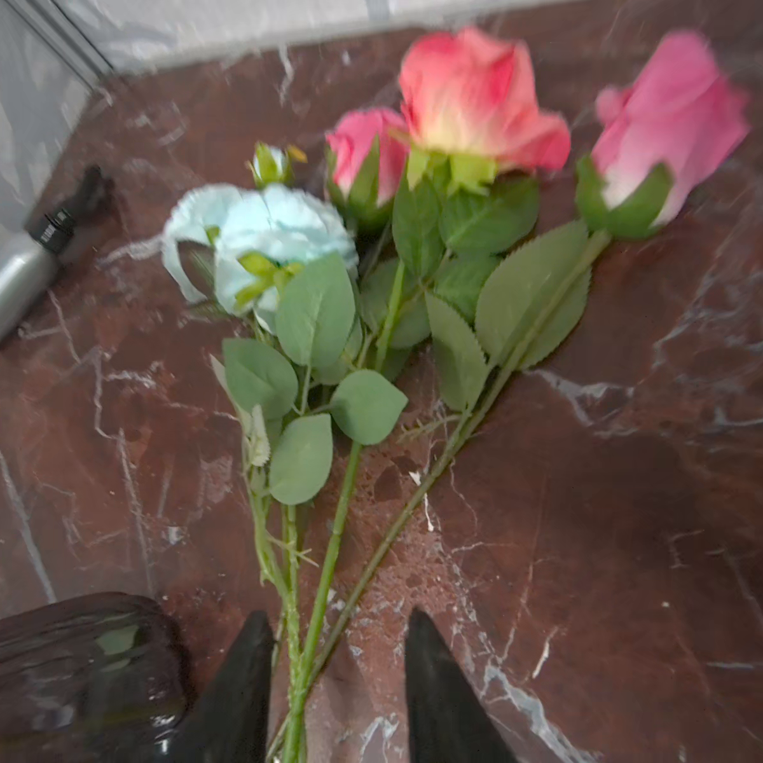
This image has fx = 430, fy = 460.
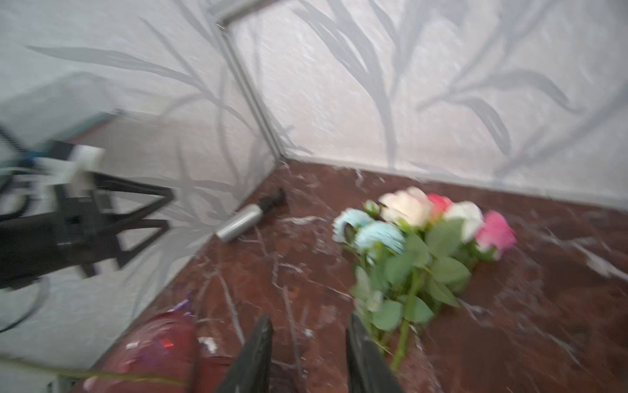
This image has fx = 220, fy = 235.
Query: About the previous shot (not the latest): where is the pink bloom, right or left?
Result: right
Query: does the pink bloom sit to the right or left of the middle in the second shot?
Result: right
